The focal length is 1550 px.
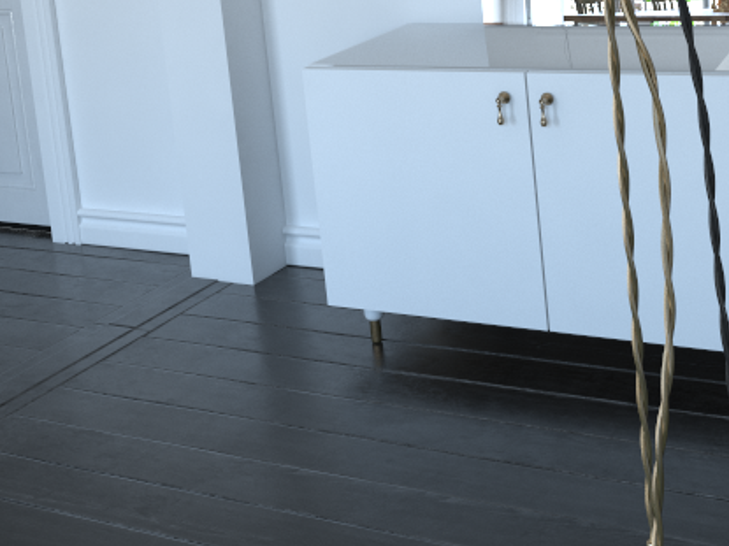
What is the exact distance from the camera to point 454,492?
3256 millimetres

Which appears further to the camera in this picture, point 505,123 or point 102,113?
point 102,113

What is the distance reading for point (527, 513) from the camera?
3142 millimetres

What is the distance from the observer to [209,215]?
15.0ft

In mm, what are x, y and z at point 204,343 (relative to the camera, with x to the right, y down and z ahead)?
(-422, 179, 4163)

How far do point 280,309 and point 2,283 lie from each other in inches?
39.0

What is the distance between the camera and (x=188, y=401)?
381cm

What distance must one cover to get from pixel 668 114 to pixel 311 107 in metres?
0.91

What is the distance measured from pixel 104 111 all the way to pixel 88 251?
46 centimetres

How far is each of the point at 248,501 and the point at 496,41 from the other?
416cm

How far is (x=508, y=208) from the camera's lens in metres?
3.63

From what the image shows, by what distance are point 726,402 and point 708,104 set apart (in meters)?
0.67

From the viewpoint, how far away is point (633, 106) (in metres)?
3.39

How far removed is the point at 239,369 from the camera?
397cm

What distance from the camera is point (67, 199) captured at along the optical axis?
507 centimetres

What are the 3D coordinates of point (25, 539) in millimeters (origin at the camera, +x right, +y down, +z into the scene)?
(-682, 525, 3229)

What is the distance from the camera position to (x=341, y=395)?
3.76 meters

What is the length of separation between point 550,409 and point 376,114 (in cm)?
78

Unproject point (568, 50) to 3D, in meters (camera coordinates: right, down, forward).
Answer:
(0.96, -1.05, 7.30)
